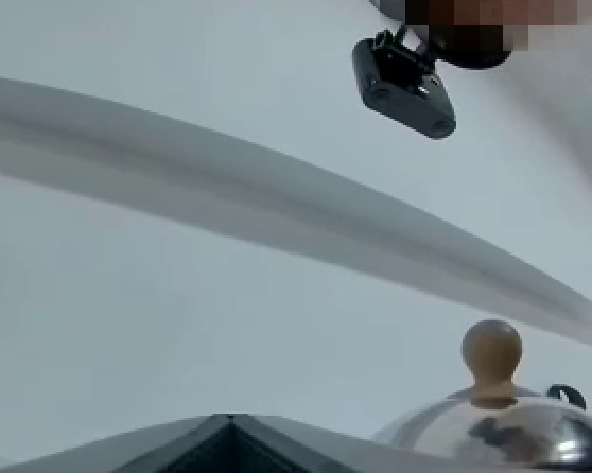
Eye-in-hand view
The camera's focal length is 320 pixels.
farther from viewpoint the spot at pixel <332, 149> vs the spot at pixel <510, 206> ... the spot at pixel <510, 206>
farther from viewpoint the spot at pixel <323, 268> vs the spot at pixel <287, 3> ... the spot at pixel <287, 3>
farther from viewpoint the spot at pixel <450, 283> vs the spot at pixel <223, 259> ... the spot at pixel <450, 283>
